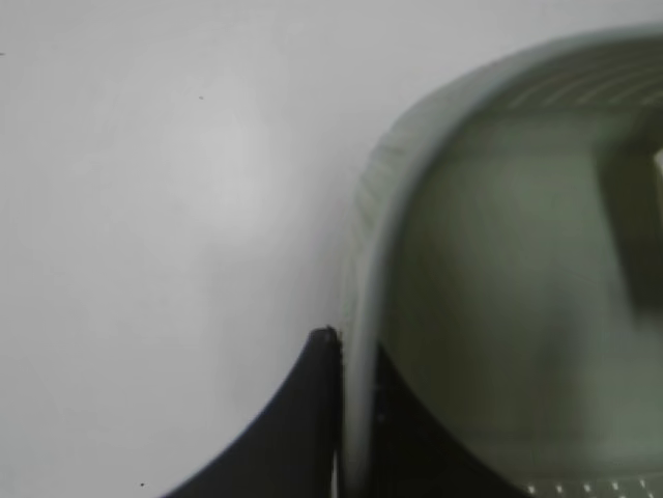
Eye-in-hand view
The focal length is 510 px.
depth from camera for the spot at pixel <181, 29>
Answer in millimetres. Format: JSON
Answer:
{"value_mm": 224}
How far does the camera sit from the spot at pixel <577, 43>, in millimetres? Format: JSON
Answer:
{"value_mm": 237}
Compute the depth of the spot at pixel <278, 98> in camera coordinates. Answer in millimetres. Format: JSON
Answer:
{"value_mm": 230}
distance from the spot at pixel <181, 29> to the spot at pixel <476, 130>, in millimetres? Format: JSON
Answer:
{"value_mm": 134}
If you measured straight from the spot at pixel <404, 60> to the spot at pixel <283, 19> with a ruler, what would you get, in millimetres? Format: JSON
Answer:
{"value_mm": 58}
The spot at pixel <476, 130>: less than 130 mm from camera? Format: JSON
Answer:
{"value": false}
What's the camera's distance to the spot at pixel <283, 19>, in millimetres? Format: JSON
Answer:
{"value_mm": 227}
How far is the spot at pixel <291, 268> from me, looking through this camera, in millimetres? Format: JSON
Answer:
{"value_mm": 237}
